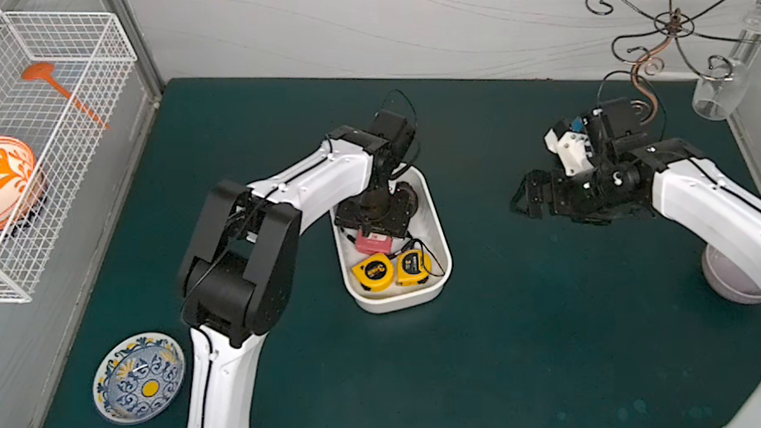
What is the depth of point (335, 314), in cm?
91.3
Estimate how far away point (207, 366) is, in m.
0.585
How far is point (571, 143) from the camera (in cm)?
85.6
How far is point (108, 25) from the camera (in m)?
0.752
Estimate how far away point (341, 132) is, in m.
0.759
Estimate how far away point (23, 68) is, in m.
0.794
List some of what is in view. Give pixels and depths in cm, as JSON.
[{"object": "pink tape measure", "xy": [368, 242], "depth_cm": 97.4}, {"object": "white storage box", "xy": [426, 228], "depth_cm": 100.7}, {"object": "black yellow tape measure", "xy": [413, 266], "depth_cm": 94.3}, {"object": "blue yellow patterned plate", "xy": [147, 373], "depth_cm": 84.8}, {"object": "clear glass cup", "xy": [714, 97], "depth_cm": 99.2}, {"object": "orange funnel", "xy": [35, 72], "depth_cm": 79.3}]
